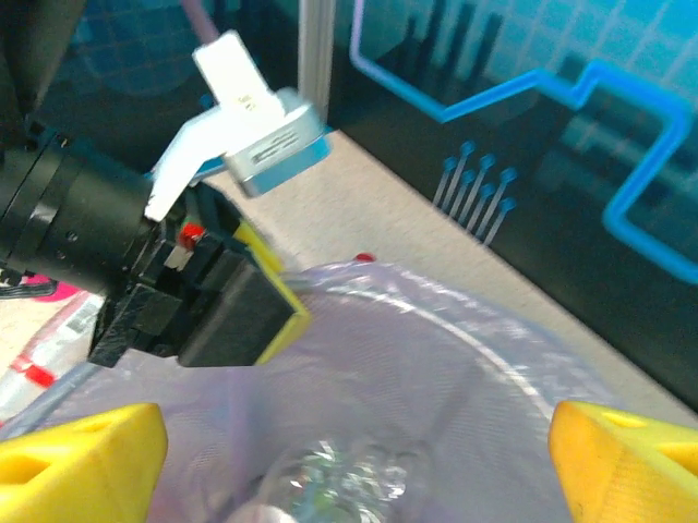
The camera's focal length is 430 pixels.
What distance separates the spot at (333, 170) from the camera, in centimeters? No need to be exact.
Roughly 75 centimeters.
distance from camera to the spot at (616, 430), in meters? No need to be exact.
Estimated at 0.07 meters.
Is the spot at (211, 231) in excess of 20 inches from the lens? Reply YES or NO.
NO.
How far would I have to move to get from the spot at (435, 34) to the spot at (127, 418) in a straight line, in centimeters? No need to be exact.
Approximately 62 centimeters.
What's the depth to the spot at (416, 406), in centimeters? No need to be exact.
It's roughly 27 centimeters from the lens.
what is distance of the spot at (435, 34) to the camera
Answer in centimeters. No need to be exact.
It's roughly 58 centimeters from the lens.
